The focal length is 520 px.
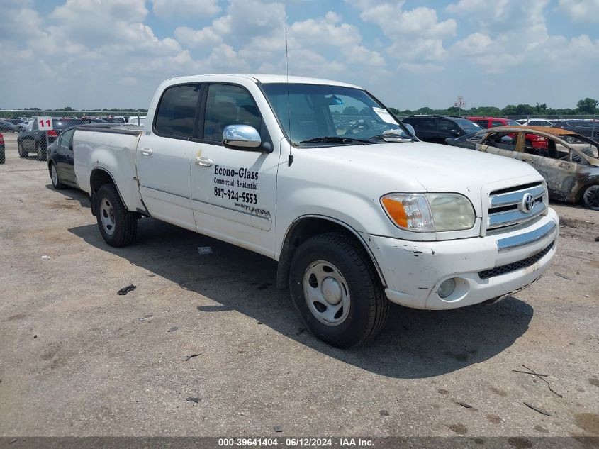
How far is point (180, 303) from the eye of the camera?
479cm

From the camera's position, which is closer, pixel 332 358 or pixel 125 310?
pixel 332 358

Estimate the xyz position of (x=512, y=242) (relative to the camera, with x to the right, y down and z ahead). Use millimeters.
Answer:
(1444, 125, 3555)

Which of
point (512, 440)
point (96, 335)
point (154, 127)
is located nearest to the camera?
point (512, 440)

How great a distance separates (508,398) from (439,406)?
0.47 metres

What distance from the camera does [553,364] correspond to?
3.72 meters

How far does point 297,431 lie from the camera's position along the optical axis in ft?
9.67

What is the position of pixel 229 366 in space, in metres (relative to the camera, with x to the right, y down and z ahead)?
(-0.49, 0.99, 3.67)

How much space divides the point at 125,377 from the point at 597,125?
25.3m

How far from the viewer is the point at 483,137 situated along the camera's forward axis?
38.6ft

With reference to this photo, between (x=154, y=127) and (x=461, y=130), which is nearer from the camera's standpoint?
(x=154, y=127)

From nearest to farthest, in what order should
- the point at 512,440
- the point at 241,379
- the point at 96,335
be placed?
the point at 512,440 → the point at 241,379 → the point at 96,335

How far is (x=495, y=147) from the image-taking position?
11.4 m

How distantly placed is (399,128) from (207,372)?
9.67 ft

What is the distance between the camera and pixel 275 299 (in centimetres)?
491

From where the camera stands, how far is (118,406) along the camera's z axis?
3.19 meters

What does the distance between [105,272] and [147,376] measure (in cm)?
249

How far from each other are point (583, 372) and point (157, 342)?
308 cm

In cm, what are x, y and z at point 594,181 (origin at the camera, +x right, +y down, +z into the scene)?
(560, -82, 994)

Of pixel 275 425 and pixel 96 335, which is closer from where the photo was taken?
pixel 275 425

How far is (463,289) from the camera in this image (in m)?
3.42

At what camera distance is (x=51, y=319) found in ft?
14.7

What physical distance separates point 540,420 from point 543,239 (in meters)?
1.38
